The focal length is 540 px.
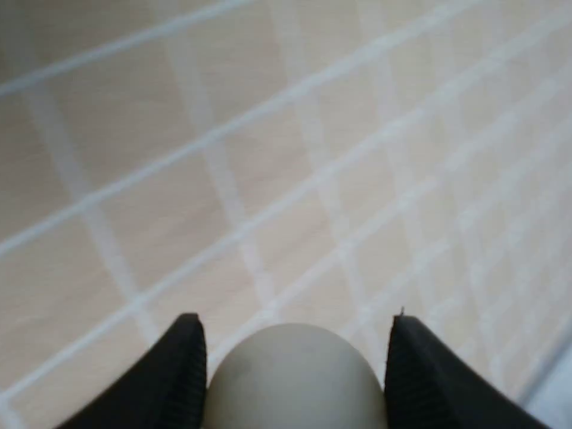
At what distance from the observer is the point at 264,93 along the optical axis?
0.211m

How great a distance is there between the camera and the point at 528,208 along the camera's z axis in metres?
0.363

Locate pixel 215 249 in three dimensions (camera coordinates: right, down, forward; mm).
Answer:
(-27, 13, 204)

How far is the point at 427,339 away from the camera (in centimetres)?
10.1

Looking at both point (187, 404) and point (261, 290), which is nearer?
point (187, 404)

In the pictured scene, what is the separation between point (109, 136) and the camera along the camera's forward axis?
0.567 ft

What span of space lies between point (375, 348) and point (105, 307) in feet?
0.479

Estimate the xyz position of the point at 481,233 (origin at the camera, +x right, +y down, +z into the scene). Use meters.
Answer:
(0.119, 0.012, 0.328)

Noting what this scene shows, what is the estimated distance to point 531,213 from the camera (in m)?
0.367

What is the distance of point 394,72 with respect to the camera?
25.9 cm

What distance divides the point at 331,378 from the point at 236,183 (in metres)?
0.111

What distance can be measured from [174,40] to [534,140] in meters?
0.266

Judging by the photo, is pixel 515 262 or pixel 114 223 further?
pixel 515 262

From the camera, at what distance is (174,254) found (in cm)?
19.2

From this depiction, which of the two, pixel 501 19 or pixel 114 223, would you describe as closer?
pixel 114 223

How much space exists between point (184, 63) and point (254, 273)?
0.278 feet

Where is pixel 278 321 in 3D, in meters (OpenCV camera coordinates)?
(-0.003, 0.046, 0.229)

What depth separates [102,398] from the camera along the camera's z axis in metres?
0.082

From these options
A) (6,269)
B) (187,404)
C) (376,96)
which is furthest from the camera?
(376,96)

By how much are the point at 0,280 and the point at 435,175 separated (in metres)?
0.215

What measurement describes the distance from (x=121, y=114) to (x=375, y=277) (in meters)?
0.148

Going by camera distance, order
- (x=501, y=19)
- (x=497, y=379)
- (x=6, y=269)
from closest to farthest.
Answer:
1. (x=6, y=269)
2. (x=501, y=19)
3. (x=497, y=379)

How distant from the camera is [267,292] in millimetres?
223
